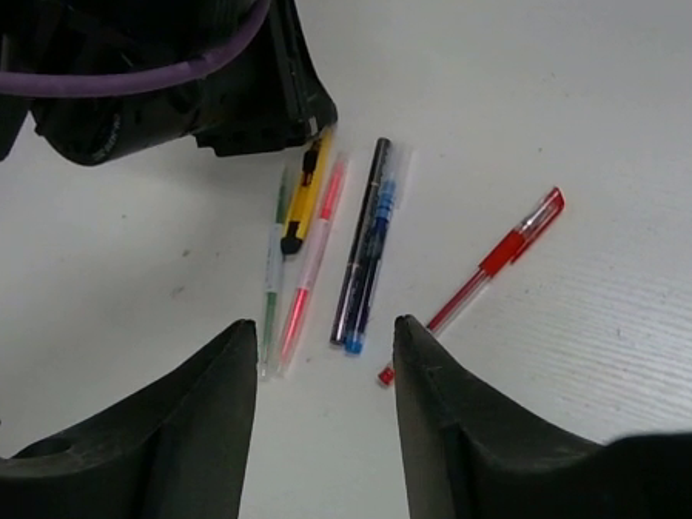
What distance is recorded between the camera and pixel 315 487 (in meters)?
0.325

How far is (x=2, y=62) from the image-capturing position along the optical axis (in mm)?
224

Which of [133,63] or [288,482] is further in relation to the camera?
[288,482]

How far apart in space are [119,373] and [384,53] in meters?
0.289

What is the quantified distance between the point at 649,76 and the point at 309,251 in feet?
0.778

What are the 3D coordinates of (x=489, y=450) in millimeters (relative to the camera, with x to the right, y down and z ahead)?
(17, 22, 70)

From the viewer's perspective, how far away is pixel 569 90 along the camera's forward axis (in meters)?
0.383

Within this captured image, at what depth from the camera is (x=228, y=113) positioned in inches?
12.44

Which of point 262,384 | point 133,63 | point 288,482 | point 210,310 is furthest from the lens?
point 210,310

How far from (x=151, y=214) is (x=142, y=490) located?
40.2 centimetres

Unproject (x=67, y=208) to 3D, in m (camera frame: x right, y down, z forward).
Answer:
(-0.218, -0.040, 0.473)

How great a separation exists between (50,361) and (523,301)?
0.313 metres

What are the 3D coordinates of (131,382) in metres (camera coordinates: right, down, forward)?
(-0.136, 0.078, 0.387)

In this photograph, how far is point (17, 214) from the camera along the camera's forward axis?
0.489 meters

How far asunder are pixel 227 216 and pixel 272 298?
0.077 m

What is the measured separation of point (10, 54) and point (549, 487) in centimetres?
25.1

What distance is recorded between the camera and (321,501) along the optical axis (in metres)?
0.321

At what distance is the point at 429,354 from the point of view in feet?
0.369

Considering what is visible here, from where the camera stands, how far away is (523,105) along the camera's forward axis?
0.389 metres

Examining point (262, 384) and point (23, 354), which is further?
point (23, 354)

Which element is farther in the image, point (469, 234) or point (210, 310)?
point (210, 310)

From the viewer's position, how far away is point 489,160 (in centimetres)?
37.8

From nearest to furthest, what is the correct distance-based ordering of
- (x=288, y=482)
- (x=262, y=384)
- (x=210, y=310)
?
(x=288, y=482) < (x=262, y=384) < (x=210, y=310)
